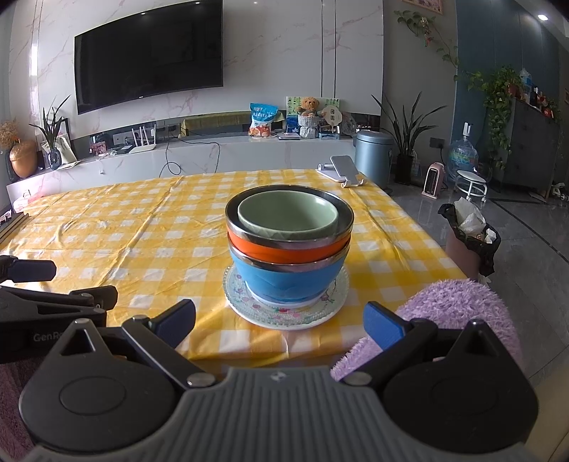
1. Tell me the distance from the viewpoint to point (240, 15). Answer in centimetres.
135.5 centimetres
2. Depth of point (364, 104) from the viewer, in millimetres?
1776 millimetres
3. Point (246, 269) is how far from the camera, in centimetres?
24.6 centimetres
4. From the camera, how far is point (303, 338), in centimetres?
26.2 centimetres
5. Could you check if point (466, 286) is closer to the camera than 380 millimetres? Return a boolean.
True
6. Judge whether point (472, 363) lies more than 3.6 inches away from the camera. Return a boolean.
False
